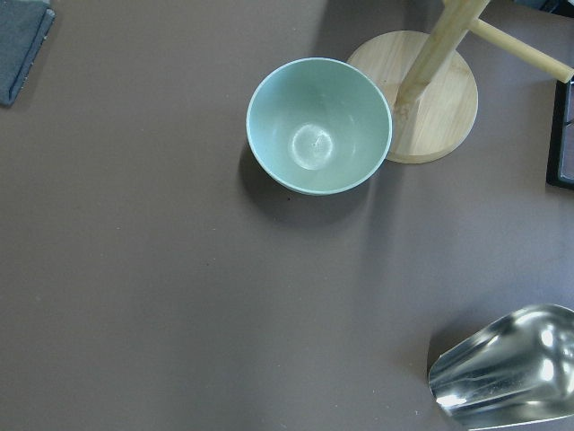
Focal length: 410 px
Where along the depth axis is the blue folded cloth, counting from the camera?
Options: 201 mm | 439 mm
439 mm
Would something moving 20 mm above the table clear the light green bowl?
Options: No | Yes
No
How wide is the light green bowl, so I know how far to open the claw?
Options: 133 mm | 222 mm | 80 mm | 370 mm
133 mm
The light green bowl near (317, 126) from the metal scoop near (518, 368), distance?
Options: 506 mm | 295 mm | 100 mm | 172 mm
295 mm
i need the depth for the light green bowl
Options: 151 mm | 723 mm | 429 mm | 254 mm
429 mm
